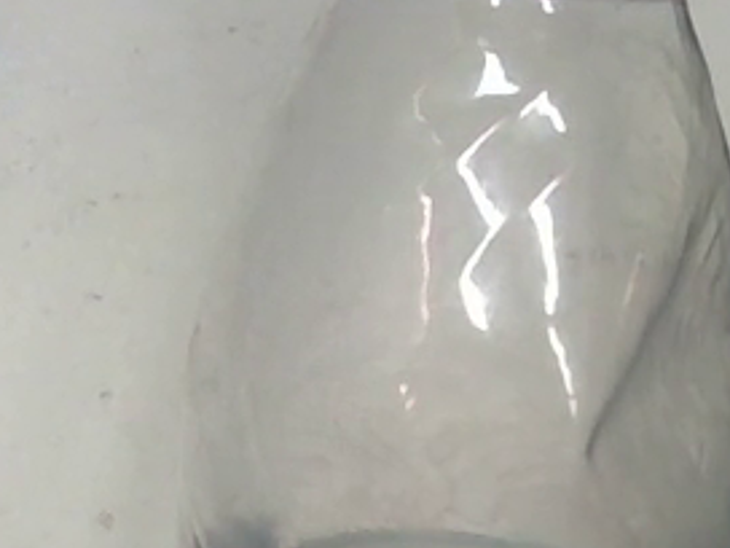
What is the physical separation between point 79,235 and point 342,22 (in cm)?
34.5

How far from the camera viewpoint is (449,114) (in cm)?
9.4

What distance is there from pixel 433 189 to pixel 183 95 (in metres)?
0.382

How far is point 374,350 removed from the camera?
3.67 inches

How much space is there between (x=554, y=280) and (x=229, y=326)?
0.030 metres

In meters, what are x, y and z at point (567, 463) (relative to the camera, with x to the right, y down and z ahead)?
(0.016, 0.015, 0.091)

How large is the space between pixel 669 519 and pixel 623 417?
1.1cm

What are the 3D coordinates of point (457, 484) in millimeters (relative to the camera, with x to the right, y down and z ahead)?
(7, 17, 91)

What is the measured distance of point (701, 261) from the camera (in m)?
0.097

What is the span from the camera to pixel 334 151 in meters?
0.097

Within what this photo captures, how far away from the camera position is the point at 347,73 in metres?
0.098

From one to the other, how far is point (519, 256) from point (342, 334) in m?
0.015

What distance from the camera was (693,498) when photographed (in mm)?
97

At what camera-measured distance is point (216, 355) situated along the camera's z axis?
0.348 feet

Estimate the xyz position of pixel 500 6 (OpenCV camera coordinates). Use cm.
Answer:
(1.1, -2.1, 9.3)

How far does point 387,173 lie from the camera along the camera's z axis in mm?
94

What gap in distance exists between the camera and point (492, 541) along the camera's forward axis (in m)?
0.091
